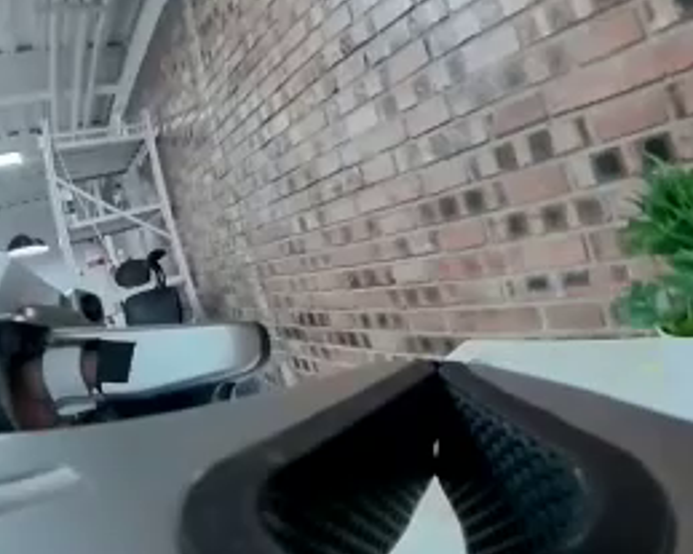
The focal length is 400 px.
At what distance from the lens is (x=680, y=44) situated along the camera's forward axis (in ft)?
1.118

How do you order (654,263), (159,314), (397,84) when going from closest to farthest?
1. (654,263)
2. (397,84)
3. (159,314)

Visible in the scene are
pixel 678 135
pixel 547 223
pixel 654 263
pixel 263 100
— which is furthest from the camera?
pixel 263 100

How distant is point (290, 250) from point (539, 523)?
128.9 cm

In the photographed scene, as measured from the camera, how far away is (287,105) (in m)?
1.088

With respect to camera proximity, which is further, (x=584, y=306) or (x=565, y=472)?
(x=584, y=306)

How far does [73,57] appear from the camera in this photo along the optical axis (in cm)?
235.4

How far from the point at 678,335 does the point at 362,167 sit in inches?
28.59

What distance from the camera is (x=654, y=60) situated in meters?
0.377

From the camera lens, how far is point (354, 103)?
0.866m

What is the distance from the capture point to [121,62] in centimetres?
292.1

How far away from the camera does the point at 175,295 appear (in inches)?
70.51

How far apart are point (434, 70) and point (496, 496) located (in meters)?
0.727

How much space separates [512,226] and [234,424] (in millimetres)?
663

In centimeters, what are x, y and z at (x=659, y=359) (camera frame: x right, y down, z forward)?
(43.0, 14.3, 47.9)

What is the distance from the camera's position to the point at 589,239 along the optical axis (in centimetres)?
55.7

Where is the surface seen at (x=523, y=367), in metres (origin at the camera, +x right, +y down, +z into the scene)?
(0.288, 0.164, 0.652)

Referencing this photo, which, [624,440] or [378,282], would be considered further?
[378,282]

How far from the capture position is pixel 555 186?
57.0 centimetres

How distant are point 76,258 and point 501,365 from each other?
7.887 feet

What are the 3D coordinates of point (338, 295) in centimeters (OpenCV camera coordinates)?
(-2.3, 5.4, 120.1)

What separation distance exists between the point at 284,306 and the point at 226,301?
66.1cm

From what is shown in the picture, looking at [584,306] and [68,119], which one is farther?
[68,119]
